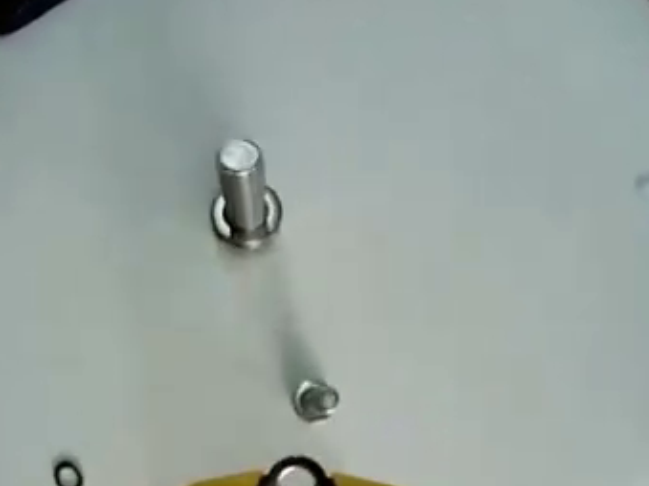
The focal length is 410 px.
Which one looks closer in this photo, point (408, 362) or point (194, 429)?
point (194, 429)

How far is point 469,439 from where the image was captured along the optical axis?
0.605 feet

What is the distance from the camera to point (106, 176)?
0.22m

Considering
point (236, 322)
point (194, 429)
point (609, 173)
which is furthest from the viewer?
point (609, 173)

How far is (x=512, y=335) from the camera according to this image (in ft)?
0.69

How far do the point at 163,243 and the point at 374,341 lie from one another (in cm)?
12.3

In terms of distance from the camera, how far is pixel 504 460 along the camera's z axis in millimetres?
182

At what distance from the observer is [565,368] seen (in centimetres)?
20.6

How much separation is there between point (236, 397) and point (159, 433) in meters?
0.04

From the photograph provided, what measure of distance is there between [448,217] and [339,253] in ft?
0.23

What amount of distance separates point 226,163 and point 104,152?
0.13 metres

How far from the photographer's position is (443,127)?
0.26m

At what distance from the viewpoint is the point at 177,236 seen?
0.21 m

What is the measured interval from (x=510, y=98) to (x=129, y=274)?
0.30 m

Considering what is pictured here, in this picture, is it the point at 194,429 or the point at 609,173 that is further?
the point at 609,173

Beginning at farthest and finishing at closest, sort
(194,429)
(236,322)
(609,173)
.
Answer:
1. (609,173)
2. (236,322)
3. (194,429)

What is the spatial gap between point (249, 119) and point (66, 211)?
0.418 ft

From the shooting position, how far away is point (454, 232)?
230 millimetres

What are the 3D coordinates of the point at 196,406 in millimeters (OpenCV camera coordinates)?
(-61, 78, 177)

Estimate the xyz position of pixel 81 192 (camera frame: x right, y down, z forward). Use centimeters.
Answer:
(-14.6, -3.6, 21.6)

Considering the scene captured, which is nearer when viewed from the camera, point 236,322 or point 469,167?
point 236,322

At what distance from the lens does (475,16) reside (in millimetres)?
334

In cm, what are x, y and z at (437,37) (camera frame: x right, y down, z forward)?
(9.9, -17.7, 30.7)
